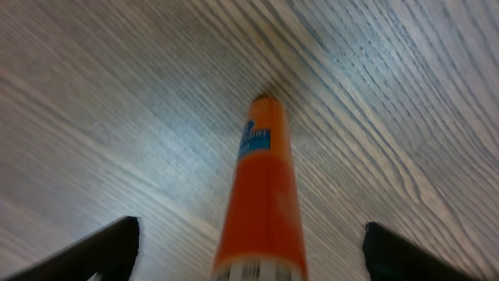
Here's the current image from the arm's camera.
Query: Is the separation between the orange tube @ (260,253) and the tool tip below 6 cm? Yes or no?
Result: Yes.
